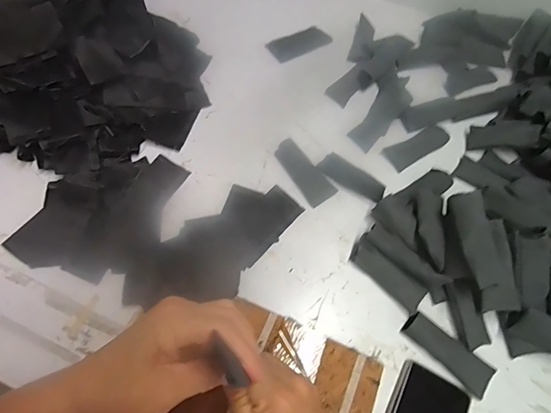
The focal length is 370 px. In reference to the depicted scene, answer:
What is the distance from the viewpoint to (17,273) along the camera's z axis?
439mm

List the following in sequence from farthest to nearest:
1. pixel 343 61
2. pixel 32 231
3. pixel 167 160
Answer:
pixel 343 61
pixel 167 160
pixel 32 231

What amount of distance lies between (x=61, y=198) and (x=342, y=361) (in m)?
0.404

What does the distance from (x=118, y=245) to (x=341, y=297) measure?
0.283 meters

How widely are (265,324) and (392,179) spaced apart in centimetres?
28.3

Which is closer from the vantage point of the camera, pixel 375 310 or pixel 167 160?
pixel 375 310

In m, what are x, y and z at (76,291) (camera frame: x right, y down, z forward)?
(-0.234, 0.100, 0.431)

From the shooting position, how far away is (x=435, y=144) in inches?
22.91

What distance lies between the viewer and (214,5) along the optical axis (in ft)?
2.379

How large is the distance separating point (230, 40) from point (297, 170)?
318 millimetres

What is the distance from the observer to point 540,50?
635 millimetres

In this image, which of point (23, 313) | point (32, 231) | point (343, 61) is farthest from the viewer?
point (343, 61)

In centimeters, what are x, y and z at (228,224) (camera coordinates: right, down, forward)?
(-6.1, 2.3, 48.3)

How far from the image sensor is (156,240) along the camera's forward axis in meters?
0.459

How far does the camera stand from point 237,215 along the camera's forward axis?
49.3cm

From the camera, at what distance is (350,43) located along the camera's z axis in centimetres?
67.5

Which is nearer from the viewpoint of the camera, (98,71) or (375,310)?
(375,310)

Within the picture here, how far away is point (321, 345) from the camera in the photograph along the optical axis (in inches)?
16.58

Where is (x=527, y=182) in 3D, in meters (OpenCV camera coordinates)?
(0.348, -0.033, 0.516)

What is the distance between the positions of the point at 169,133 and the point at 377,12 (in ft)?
1.658

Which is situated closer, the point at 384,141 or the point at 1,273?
the point at 1,273

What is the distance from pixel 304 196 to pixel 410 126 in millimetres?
221

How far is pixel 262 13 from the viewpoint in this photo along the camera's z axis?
28.38 inches
